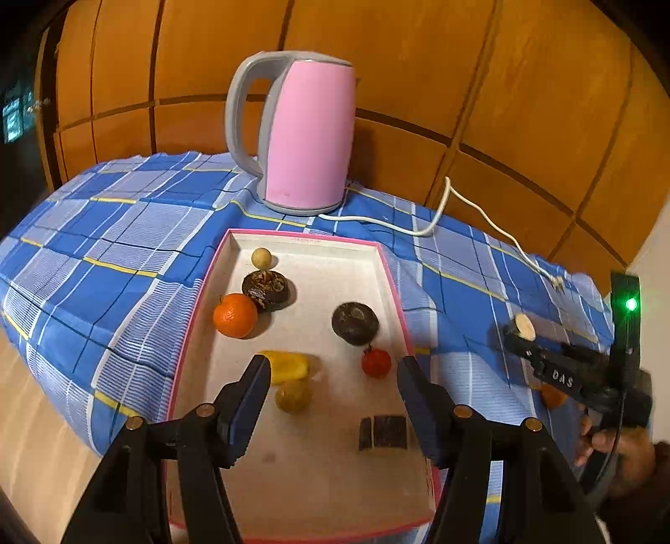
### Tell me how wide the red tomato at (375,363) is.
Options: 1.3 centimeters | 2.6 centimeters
2.6 centimeters

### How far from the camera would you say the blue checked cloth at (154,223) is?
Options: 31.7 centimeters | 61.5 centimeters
31.7 centimeters

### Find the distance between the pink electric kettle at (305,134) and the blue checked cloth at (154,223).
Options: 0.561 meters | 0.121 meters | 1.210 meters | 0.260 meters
0.260 meters

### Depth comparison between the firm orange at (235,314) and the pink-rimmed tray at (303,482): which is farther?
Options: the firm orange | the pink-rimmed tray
the firm orange

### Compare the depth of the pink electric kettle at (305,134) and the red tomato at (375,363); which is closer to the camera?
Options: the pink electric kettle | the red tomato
the red tomato

